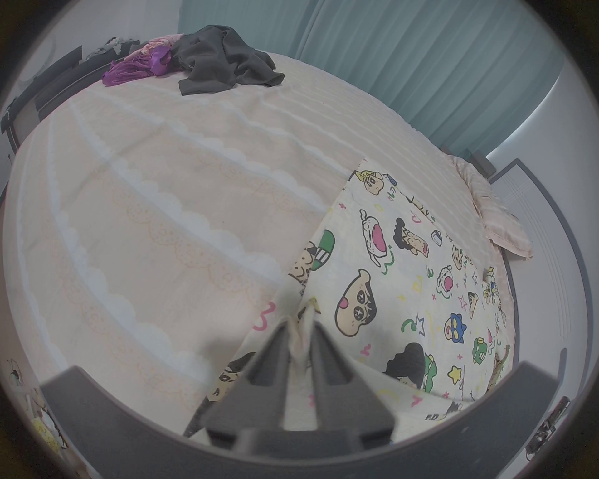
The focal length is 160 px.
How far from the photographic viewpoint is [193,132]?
140mm

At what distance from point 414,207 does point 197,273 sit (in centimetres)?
27.1

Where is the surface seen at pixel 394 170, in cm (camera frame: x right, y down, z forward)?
(17.3, -12.4, 25.2)

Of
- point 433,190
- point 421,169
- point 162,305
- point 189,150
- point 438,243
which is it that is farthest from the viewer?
point 421,169

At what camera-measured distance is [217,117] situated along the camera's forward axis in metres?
0.16

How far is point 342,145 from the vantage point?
221mm

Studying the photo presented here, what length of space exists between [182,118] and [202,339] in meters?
0.24

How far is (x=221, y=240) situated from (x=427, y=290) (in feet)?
0.69

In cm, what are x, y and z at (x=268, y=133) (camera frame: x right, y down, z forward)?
(-3.7, -12.8, 17.3)

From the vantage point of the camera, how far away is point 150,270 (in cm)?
8.0

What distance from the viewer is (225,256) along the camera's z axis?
10.2cm

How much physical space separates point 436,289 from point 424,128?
4.827ft

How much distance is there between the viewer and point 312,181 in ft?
0.52

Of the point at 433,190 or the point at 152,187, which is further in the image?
the point at 433,190

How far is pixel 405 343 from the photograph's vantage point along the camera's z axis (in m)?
0.11

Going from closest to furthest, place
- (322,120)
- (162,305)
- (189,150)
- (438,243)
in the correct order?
(162,305), (189,150), (438,243), (322,120)

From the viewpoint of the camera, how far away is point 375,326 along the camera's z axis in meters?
0.11

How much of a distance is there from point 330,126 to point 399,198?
0.17 meters

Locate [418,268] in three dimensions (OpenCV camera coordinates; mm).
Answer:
(134, 33, 156)

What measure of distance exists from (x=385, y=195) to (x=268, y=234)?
163 mm

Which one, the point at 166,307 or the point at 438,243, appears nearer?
the point at 166,307

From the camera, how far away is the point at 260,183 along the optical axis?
13.6 centimetres

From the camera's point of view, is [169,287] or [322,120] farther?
[322,120]
